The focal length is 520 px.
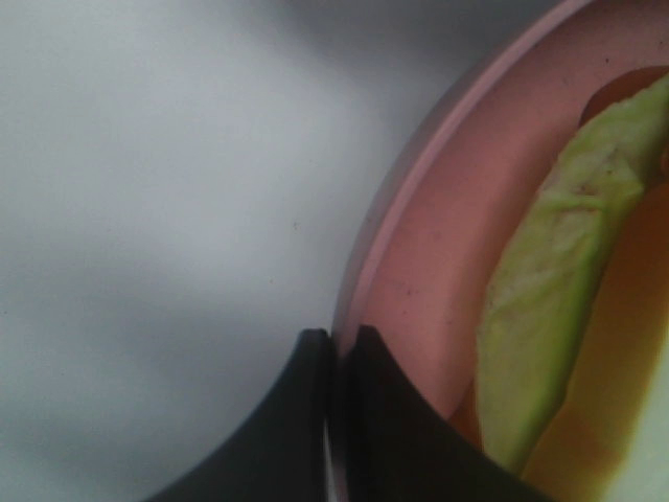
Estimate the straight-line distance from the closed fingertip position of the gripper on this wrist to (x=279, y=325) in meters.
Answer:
0.132

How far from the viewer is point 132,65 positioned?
0.697ft

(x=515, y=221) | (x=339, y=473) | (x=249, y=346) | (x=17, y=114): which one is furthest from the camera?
(x=249, y=346)

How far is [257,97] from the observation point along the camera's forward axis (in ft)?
0.754

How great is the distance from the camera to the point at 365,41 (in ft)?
0.789

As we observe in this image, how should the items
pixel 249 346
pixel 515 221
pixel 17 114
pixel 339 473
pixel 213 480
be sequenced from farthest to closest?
pixel 249 346, pixel 17 114, pixel 515 221, pixel 339 473, pixel 213 480

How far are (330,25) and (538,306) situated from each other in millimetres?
164

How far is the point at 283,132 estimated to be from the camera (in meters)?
0.235

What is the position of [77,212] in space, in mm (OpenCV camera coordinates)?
(-104, -7, 214)

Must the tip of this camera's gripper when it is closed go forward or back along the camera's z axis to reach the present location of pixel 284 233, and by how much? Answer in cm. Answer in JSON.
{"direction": "forward", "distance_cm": 12.2}

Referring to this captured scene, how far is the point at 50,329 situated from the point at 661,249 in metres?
0.217

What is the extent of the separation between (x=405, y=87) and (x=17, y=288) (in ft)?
0.620

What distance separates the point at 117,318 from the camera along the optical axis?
22.5cm

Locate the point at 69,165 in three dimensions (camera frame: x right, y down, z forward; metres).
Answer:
(-0.106, -0.026, 0.211)

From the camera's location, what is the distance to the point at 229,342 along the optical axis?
0.242m

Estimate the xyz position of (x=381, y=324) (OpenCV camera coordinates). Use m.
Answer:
(0.011, 0.023, 0.126)

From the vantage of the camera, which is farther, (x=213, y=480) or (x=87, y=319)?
(x=87, y=319)

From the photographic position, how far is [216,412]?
0.245 meters

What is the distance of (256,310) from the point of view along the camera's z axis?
244mm

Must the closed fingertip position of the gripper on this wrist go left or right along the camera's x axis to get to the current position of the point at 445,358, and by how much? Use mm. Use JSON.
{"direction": "right", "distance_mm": 29}

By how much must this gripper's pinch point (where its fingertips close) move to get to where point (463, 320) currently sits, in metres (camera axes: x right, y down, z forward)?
(0.033, -0.008, 0.014)

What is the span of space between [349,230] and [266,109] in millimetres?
69

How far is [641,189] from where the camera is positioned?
0.122m

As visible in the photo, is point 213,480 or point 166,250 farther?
point 166,250

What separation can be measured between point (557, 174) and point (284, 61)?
14.3 centimetres

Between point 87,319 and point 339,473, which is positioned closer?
point 339,473

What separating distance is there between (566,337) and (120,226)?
176 millimetres
